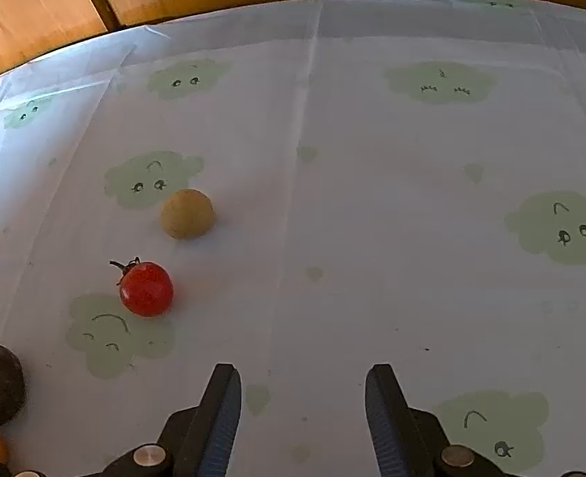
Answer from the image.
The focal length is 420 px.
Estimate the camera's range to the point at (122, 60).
32.0 centimeters
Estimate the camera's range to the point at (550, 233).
18.1 centimeters
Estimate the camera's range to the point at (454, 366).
16.0 centimeters
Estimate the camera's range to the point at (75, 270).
21.9 centimeters
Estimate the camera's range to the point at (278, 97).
25.7 centimeters
